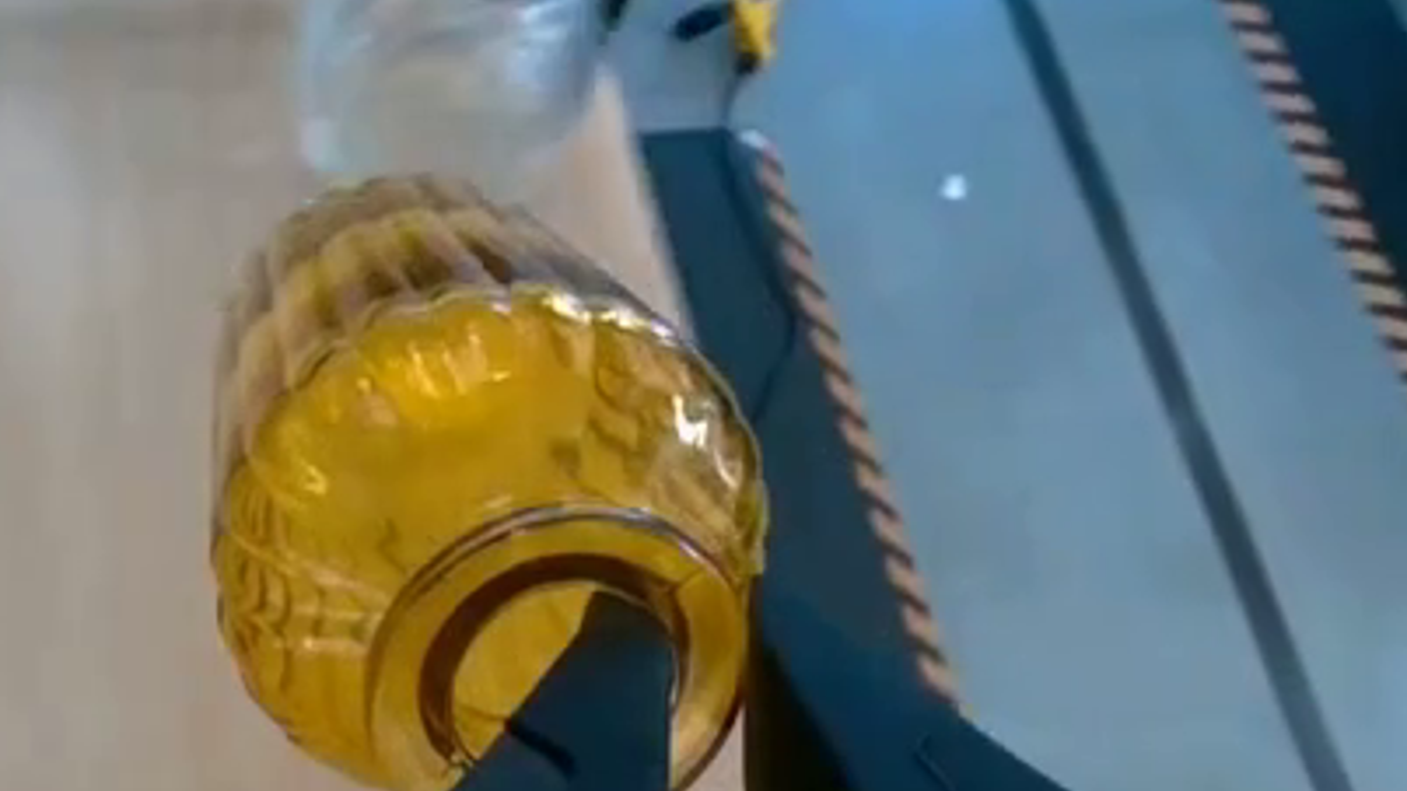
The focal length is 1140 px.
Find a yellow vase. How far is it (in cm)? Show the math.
Location: (484, 442)
Edges: (218, 493), (761, 493)
Span in the image = 761 - 218 = 543 px
True span ≈ 5.5 cm
Distance from the camera = focal length · true span / span in the image = 1140 · 5.5 / 543 = 11.5 cm
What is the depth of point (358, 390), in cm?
10.7
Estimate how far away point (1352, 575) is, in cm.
172.7
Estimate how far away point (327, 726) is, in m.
0.113
